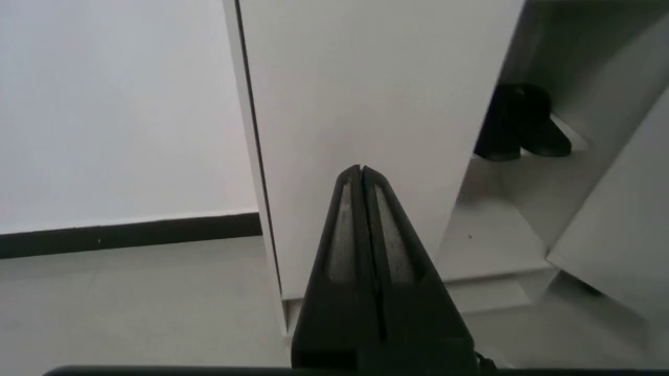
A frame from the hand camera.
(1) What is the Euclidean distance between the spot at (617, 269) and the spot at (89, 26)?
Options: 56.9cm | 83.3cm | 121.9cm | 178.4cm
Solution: 83.3cm
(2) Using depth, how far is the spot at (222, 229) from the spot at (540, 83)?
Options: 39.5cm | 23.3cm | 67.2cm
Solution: 67.2cm
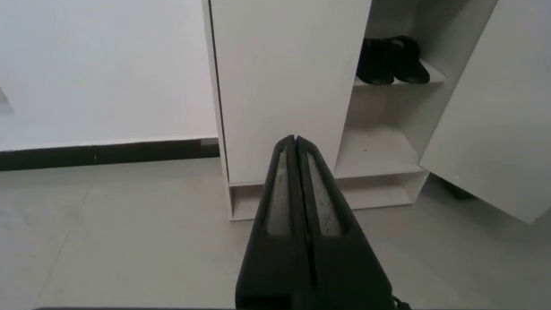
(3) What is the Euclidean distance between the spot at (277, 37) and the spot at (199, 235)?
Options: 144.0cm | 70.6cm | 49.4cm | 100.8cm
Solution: 49.4cm
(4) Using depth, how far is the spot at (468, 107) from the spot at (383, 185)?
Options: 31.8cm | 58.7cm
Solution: 31.8cm
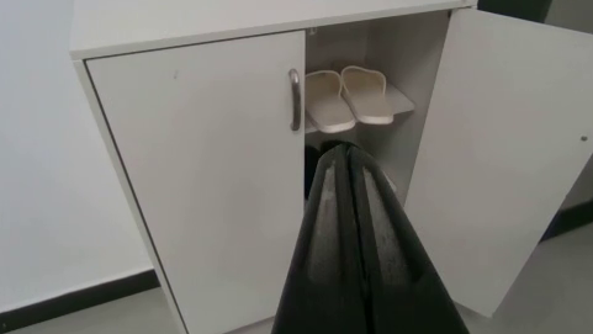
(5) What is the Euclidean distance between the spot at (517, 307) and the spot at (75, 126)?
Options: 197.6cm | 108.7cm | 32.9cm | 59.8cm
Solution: 108.7cm
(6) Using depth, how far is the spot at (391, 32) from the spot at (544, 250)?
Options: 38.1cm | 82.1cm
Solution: 82.1cm
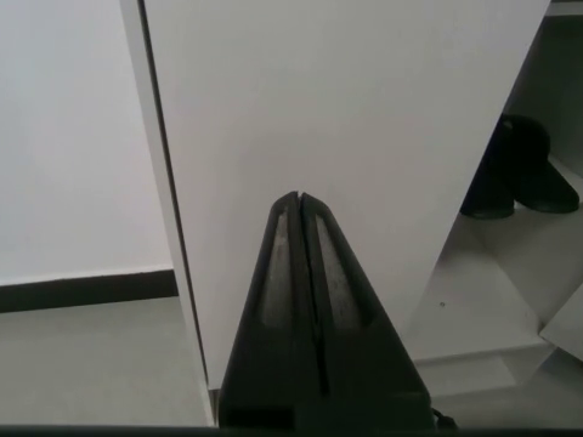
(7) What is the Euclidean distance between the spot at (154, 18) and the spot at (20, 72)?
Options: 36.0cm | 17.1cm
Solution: 36.0cm
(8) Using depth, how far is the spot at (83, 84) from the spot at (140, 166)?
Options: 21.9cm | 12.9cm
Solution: 12.9cm
